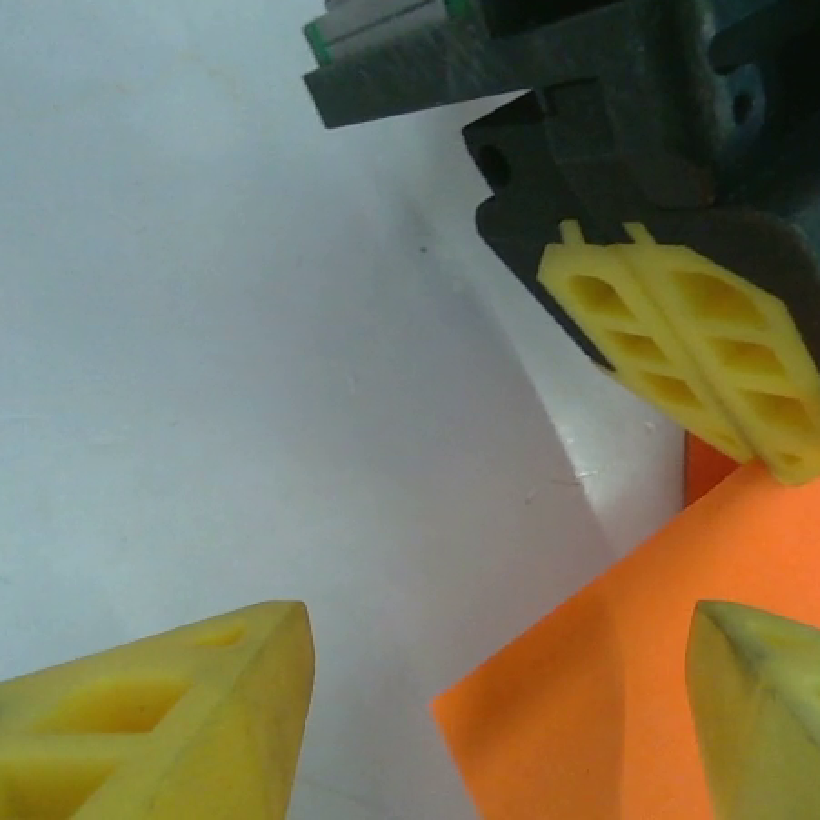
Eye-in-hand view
Along its own axes, the gripper should go toward the partly orange paper sheet at (600, 719) by 1 in to the right and 2 in down.
The gripper's remaining advance to be level with the partly orange paper sheet at (600, 719) is 1 in.
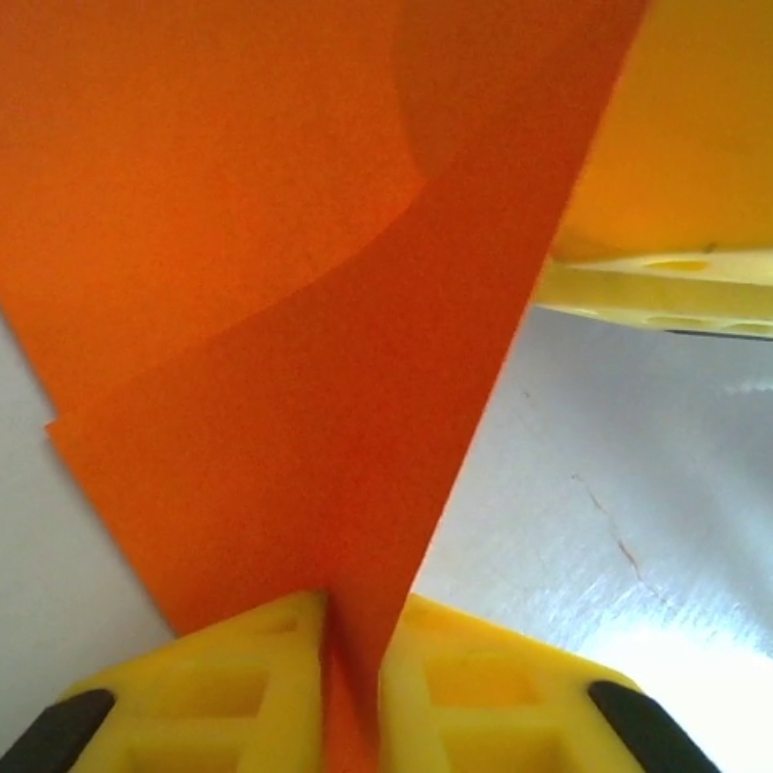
Along its own axes, the gripper should go toward the partly orange paper sheet at (140, 192) by 1 in to the left and 2 in up.
The gripper's remaining advance to be level with the partly orange paper sheet at (140, 192) is 1 in.
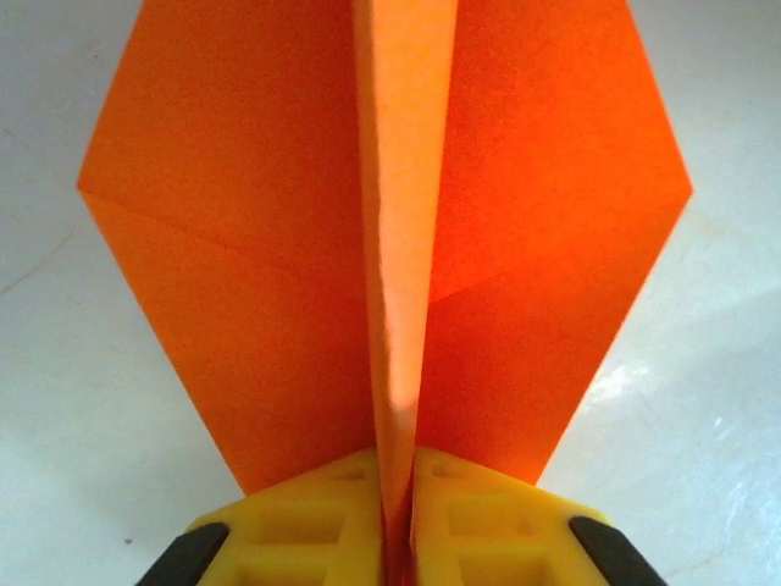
Along its own axes, the gripper should go toward the partly orange paper sheet at (283, 145) by 1 in to the left and 2 in up.
The gripper's remaining advance to be level with the partly orange paper sheet at (283, 145) is 1 in.
